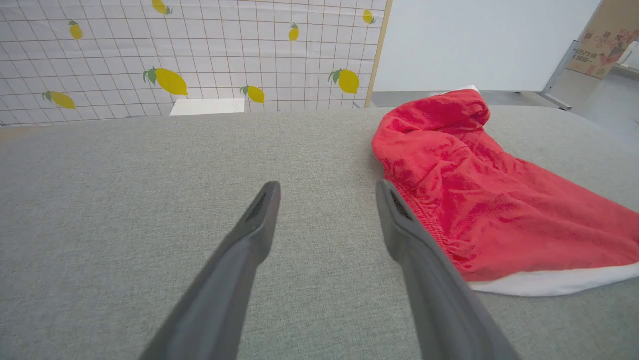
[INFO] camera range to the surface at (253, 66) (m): 0.787
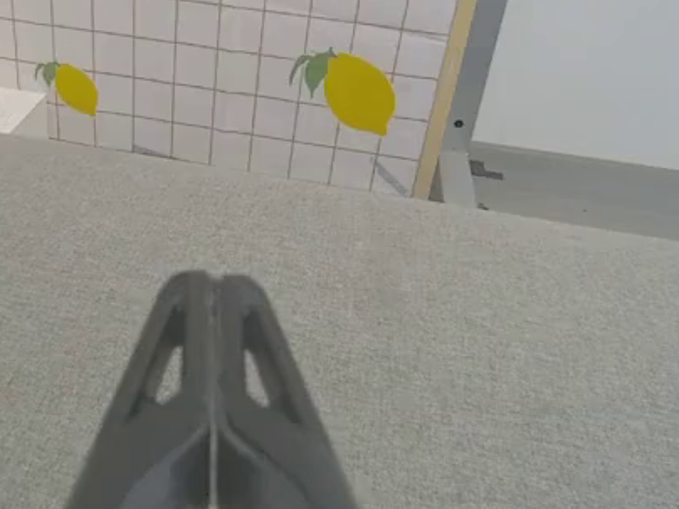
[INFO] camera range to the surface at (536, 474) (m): 0.306
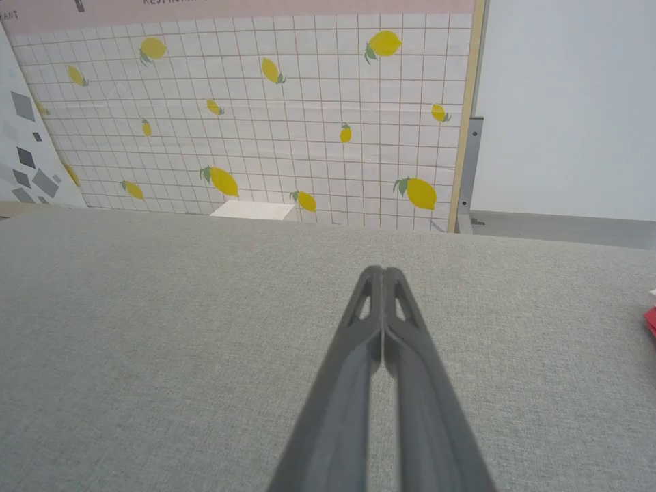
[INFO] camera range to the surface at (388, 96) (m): 0.795
